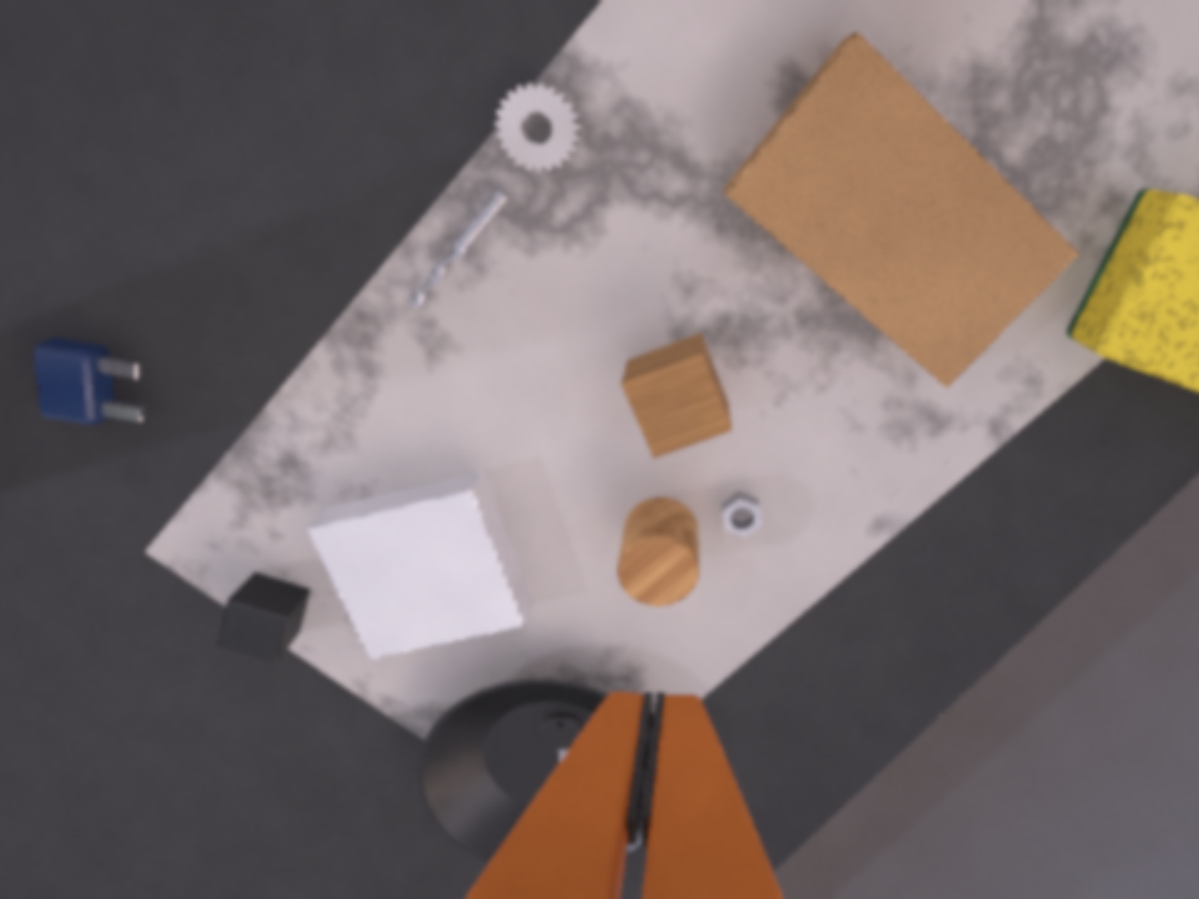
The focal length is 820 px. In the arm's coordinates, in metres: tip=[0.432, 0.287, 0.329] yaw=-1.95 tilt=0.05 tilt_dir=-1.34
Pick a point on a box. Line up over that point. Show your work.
Box: at (898, 213)
Where the gripper would land: (678, 332)
Gap right in the picture ≈ 0.092 m
Gap up in the picture ≈ 0.061 m
Picture right, in the arm's axes = (cos(yaw), sin(yaw)) = (cos(-1.95), sin(-1.95)) = (-0.370, -0.929)
Picture up, in the arm's axes = (-sin(yaw), cos(yaw)) = (0.929, -0.370)
Move = gap right × picture right + gap up × picture up = 0.092 × (-0.370, -0.929) + 0.061 × (0.929, -0.370) = (0.023, -0.108) m
New position = tip + move = (0.432, 0.287) + (0.023, -0.108) = (0.455, 0.179) m
Distance to move = √(0.023² + (-0.108)²) = 0.110 m
Lined up already (within 0.02 m)? 0.110 ≥ 0.02, so no
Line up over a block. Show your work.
Block: at (678, 395)
Where the gripper would land: (678, 332)
Gap right in the picture ≈ 0.000 m
Gap up in the picture ≈ -0.019 m
Picture right, in the arm's axes = (cos(yaw), sin(yaw)) = (cos(-1.95), sin(-1.95)) = (-0.370, -0.929)
Picture up, in the arm's axes = (-sin(yaw), cos(yaw)) = (0.929, -0.370)
Move = gap right × picture right + gap up × picture up = 0.000 × (-0.370, -0.929) + (-0.019) × (0.929, -0.370) = (-0.018, 0.007) m
New position = tip + move = (0.432, 0.287) + (-0.018, 0.007) = (0.414, 0.294) m
Distance to move = √((-0.018)² + 0.007²) = 0.019 m
Lined up already (within 0.02 m)? 0.019 < 0.02, so yes
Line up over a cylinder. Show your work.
Cylinder: at (660, 553)
Where the gripper would land: (678, 332)
Gap right in the picture ≈ -0.007 m
Gap up in the picture ≈ -0.096 m
Picture right, in the arm's axes = (cos(yaw), sin(yaw)) = (cos(-1.95), sin(-1.95)) = (-0.370, -0.929)
Picture up, in the arm's axes = (-sin(yaw), cos(yaw)) = (0.929, -0.370)
Move = gap right × picture right + gap up × picture up = -0.007 × (-0.370, -0.929) + (-0.096) × (0.929, -0.370) = (-0.087, 0.042) m
New position = tip + move = (0.432, 0.287) + (-0.087, 0.042) = (0.345, 0.329) m
Distance to move = √((-0.087)² + 0.042²) = 0.097 m
Lined up already (within 0.02 m)? 0.097 ≥ 0.02, so no
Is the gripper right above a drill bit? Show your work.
Drill bit: at (460, 245)
Where the gripper would land: (678, 332)
Gap right in the picture ≈ -0.099 m
Gap up in the picture ≈ 0.039 m
Picture right, in the arm's axes = (cos(yaw), sin(yaw)) = (cos(-1.95), sin(-1.95)) = (-0.370, -0.929)
Picture up, in the arm's axes = (-sin(yaw), cos(yaw)) = (0.929, -0.370)
Move = gap right × picture right + gap up × picture up = -0.099 × (-0.370, -0.929) + 0.039 × (0.929, -0.370) = (0.073, 0.078) m
New position = tip + move = (0.432, 0.287) + (0.073, 0.078) = (0.505, 0.365) m
Distance to move = √(0.073² + 0.078²) = 0.107 m
Lined up (within 0.02 m)? 0.107 ≥ 0.02, so no
